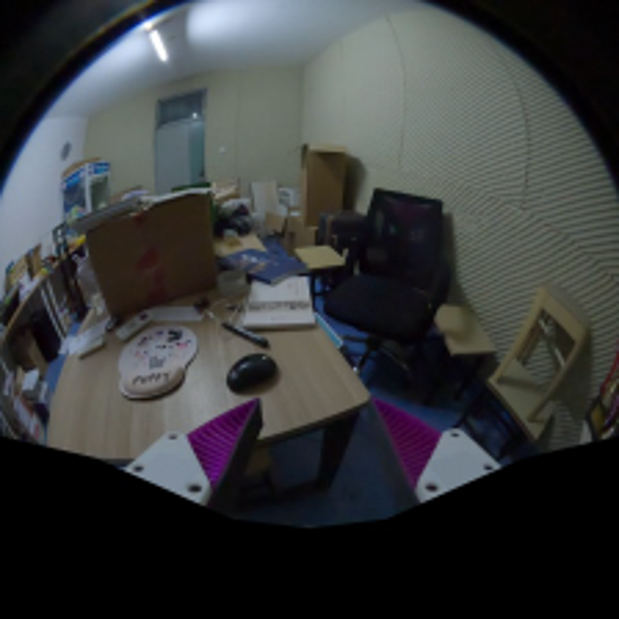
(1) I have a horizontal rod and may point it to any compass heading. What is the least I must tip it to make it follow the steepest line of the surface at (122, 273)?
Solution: 88°.
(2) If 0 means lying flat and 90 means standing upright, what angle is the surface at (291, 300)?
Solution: 1°.
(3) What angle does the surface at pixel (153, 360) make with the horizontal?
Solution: 2°.
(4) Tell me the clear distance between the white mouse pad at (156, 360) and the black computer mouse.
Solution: 10.2 cm.
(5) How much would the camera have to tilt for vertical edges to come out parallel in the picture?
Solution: 34°.
